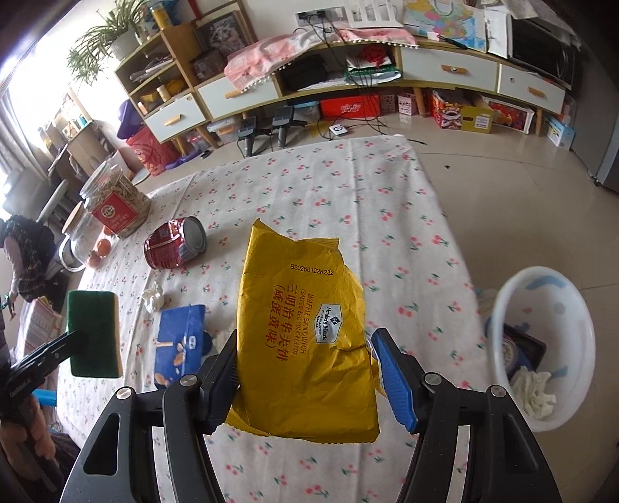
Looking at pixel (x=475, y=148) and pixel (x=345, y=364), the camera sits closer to pixel (x=345, y=364).
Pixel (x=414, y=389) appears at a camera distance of 2.8 inches.
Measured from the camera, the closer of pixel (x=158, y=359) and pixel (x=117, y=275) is pixel (x=158, y=359).
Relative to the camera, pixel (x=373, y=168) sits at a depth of 11.4 inches.
